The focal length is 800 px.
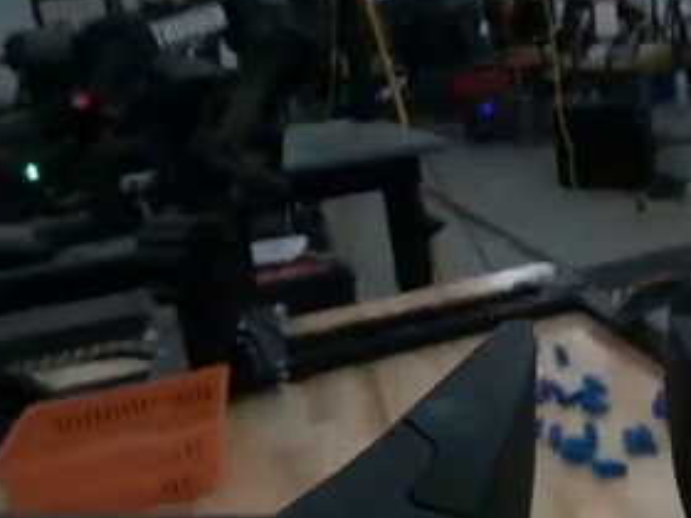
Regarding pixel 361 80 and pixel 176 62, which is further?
pixel 361 80

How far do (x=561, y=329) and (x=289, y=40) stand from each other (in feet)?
1.297

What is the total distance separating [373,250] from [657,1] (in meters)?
2.768

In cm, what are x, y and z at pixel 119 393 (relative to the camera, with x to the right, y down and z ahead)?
(-16.9, 10.3, 67.7)

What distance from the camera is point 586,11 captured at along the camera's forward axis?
5.175 m

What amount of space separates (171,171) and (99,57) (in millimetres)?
110

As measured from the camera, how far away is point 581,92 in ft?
17.047

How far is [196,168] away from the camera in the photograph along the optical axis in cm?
62.6

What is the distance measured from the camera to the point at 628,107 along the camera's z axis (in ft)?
15.094

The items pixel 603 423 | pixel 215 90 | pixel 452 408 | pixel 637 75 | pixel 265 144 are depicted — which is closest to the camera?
pixel 452 408

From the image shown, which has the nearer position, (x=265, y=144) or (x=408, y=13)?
(x=265, y=144)

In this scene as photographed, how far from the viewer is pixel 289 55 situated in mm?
818

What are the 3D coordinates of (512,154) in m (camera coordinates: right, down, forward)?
(1.263, -0.797, 5.989)

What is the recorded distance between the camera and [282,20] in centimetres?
82.0

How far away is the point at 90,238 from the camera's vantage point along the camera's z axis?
124.6 cm

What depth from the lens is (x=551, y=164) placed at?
18.310 ft

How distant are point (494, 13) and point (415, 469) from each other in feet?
19.029

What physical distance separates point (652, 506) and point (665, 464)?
0.165 ft

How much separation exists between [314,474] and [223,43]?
0.421 meters

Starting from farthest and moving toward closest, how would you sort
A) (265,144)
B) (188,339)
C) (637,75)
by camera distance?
1. (637,75)
2. (188,339)
3. (265,144)

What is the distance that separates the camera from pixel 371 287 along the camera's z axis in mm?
3612

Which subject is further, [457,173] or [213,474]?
[457,173]

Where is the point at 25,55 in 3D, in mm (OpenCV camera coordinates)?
(-240, -158, 671)
